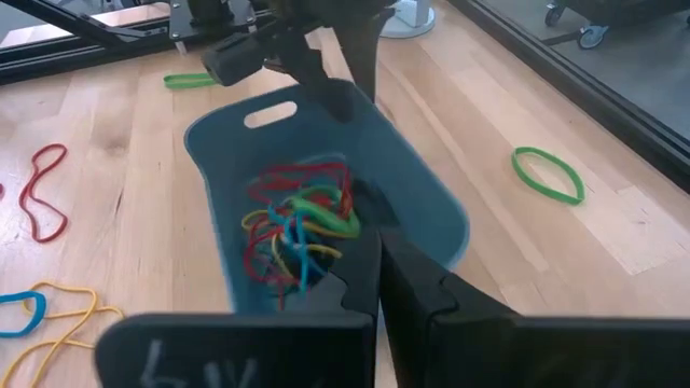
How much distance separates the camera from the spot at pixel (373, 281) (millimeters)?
approx. 71 millimeters
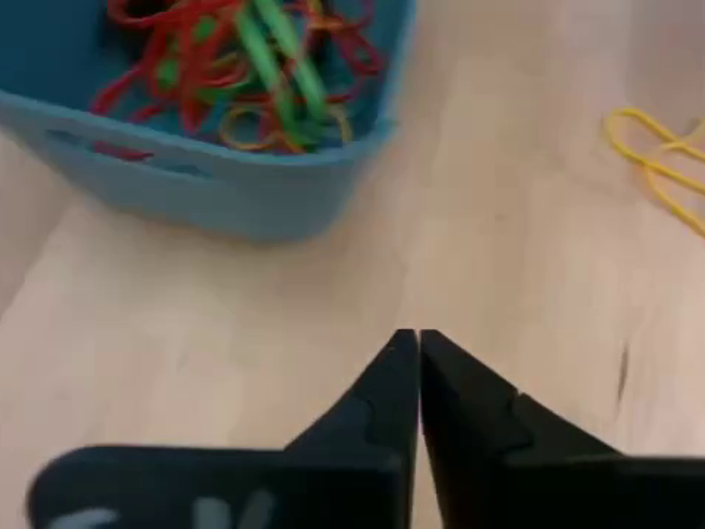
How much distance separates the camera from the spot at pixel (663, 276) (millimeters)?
approx. 215 millimeters
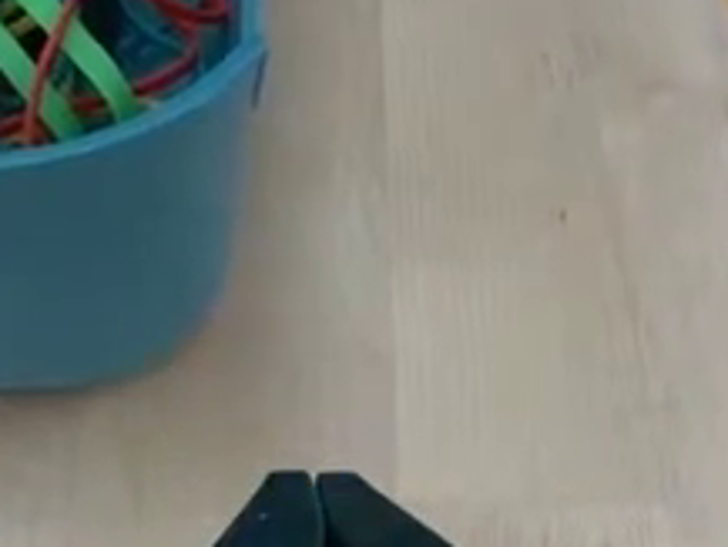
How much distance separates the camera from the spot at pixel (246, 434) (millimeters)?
approx. 206 millimeters
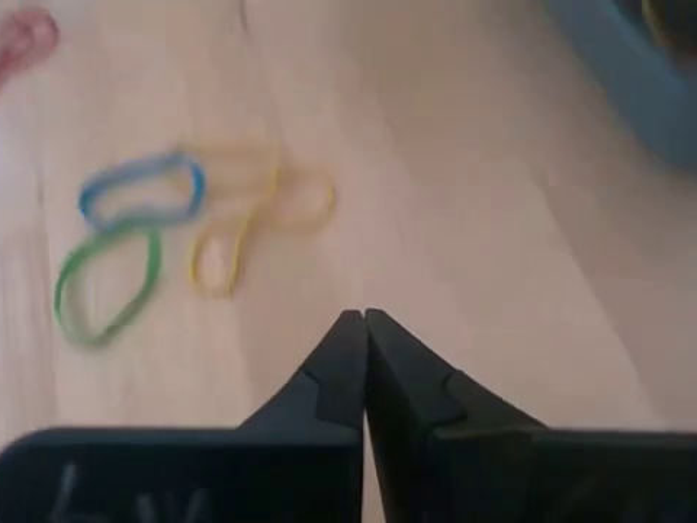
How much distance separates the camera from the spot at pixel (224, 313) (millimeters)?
approx. 208 millimeters
